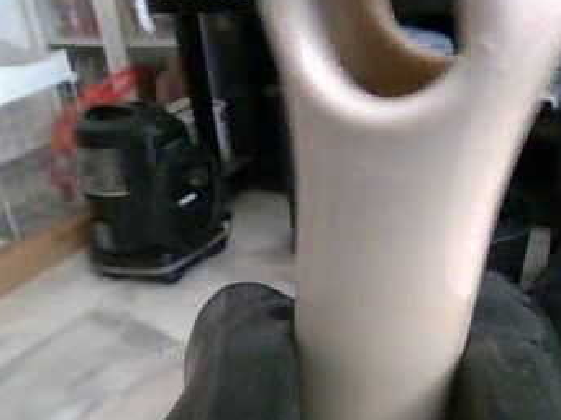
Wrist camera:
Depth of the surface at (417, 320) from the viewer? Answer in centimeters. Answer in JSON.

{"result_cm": 7.1}

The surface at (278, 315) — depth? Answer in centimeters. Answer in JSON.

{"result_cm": 8.0}

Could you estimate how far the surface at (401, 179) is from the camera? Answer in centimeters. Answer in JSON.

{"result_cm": 6.4}

